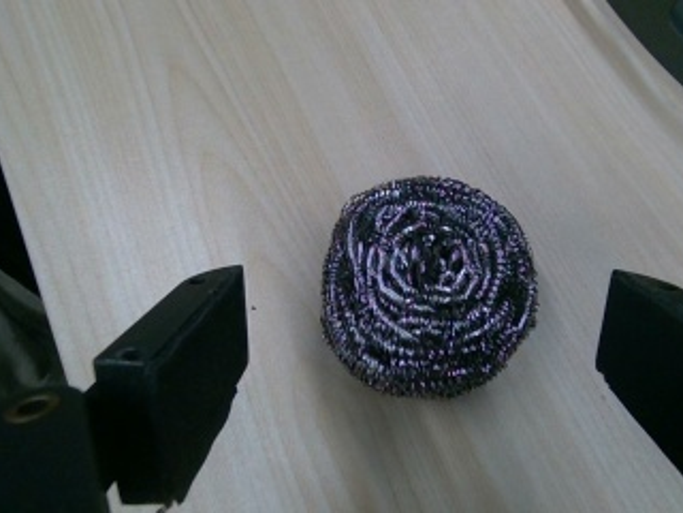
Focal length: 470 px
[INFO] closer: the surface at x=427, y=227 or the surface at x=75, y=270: the surface at x=427, y=227
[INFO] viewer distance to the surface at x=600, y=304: 14.6 cm
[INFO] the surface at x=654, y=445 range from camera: 13.4 cm
